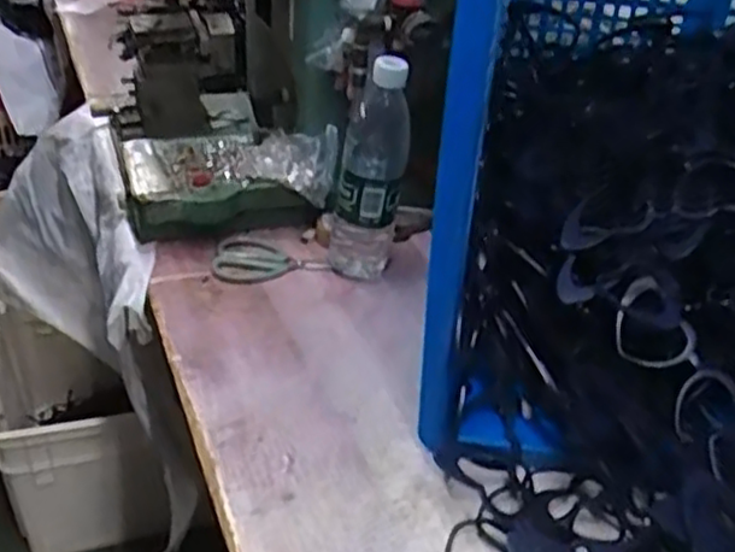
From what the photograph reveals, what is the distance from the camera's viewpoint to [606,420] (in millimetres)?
587

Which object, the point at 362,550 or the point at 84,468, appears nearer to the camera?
the point at 362,550

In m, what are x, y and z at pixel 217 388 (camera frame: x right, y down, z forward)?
(-0.130, 0.097, 0.701)

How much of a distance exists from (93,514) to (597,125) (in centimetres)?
108.4

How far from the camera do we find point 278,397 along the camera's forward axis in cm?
69.8

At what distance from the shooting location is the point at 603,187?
647 millimetres

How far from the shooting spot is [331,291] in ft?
2.79

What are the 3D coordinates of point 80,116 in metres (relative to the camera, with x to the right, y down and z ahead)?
(-0.409, -0.228, 1.156)

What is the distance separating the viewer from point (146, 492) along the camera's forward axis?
4.509 feet

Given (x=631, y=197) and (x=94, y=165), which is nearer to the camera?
(x=631, y=197)

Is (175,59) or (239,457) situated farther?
(175,59)

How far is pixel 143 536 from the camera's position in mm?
1422

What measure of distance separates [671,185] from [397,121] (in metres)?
0.29

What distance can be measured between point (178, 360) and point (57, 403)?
1068 millimetres

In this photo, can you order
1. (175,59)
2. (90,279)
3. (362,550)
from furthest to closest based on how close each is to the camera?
(90,279) > (175,59) > (362,550)

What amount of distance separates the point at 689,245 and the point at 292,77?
540 mm

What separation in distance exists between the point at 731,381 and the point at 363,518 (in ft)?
0.94

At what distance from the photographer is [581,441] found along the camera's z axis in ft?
1.89

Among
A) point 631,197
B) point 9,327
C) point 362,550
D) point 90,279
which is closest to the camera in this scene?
point 362,550

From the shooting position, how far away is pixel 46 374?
5.354 feet

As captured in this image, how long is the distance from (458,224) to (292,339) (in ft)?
0.87

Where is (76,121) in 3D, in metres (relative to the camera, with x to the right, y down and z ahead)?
(-0.410, -0.218, 1.145)

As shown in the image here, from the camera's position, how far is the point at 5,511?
1.40 metres
